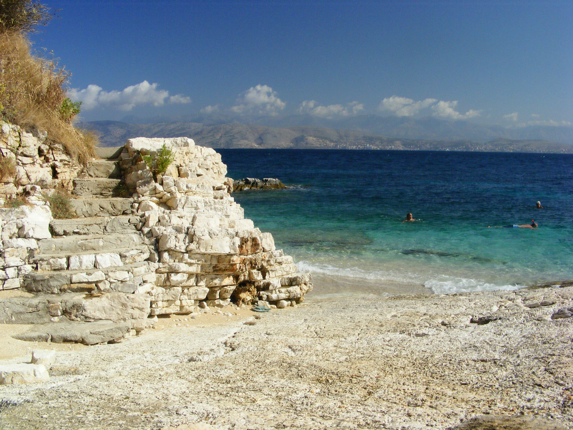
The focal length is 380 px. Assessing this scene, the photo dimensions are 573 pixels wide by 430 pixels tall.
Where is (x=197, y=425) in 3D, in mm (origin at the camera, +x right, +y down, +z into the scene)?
(-813, 1921, 3439)

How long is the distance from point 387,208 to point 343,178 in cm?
2135

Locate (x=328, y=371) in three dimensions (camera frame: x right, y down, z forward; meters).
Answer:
(0.53, 1.97, 4.77)

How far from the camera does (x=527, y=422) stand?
3.30 meters

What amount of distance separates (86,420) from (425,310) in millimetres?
6170

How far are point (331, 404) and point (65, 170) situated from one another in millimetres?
7780

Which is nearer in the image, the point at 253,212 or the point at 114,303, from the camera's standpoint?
the point at 114,303

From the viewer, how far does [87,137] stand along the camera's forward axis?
30.9 ft

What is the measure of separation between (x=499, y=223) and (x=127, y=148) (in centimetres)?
1988

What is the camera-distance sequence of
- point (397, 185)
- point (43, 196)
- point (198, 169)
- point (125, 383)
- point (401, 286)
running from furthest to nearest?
1. point (397, 185)
2. point (401, 286)
3. point (198, 169)
4. point (43, 196)
5. point (125, 383)

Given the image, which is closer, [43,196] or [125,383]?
[125,383]

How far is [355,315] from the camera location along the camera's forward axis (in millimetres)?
7543

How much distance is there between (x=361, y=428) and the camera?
3395mm

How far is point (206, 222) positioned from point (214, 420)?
4.85 meters

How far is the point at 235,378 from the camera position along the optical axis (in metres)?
4.65

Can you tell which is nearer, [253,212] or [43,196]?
[43,196]

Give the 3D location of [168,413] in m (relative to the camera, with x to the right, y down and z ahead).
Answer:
(-1.18, 1.97, 3.75)

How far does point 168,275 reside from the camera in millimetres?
7434

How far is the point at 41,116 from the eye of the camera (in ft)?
27.3

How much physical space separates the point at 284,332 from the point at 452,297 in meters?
4.77

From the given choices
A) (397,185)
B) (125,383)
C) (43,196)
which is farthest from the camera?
(397,185)

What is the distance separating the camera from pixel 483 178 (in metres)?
47.4

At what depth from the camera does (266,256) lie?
862 cm
